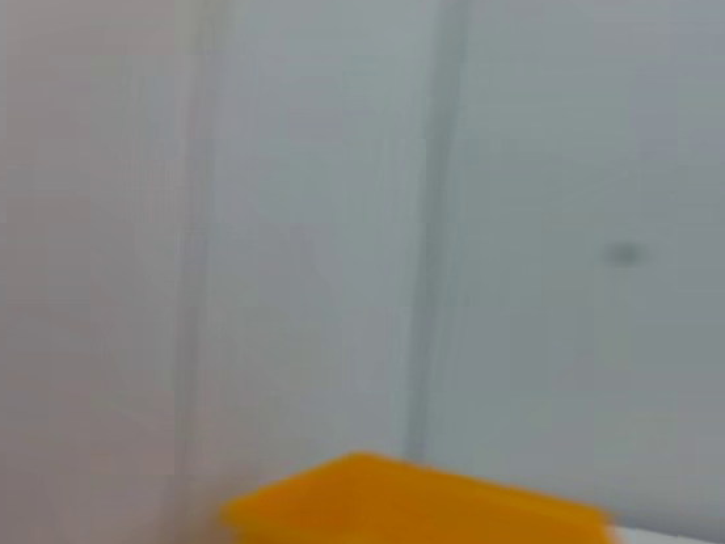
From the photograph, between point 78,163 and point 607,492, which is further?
point 607,492

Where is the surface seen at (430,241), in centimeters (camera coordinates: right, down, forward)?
(7.0, -3.1, 82.8)

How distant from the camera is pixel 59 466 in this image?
40.9 centimetres

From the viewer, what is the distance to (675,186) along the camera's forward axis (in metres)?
0.767

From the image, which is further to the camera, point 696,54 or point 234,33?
point 696,54

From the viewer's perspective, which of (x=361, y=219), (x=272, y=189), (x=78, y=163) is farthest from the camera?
(x=361, y=219)

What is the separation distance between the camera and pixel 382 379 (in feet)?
2.492

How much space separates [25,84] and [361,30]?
1.076ft

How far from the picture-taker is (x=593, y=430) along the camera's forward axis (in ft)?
2.640

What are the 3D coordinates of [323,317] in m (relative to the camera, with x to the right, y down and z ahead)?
(-0.032, 0.037, 0.643)

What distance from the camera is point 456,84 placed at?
831mm

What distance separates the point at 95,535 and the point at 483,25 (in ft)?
2.072

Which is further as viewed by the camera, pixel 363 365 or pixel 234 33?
pixel 363 365

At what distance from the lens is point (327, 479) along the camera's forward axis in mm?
527

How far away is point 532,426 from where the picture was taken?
831 millimetres

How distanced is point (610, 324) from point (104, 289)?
534mm

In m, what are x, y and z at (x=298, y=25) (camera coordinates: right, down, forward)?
(-0.044, -0.170, 0.556)

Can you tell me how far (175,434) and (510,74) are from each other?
53.1 centimetres

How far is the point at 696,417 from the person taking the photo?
2.508 feet

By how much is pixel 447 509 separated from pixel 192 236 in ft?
0.801

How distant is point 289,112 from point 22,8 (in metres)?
0.226

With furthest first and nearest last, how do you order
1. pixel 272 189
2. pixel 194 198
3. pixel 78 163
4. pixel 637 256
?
pixel 637 256 → pixel 272 189 → pixel 194 198 → pixel 78 163

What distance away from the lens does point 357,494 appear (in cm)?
55.5
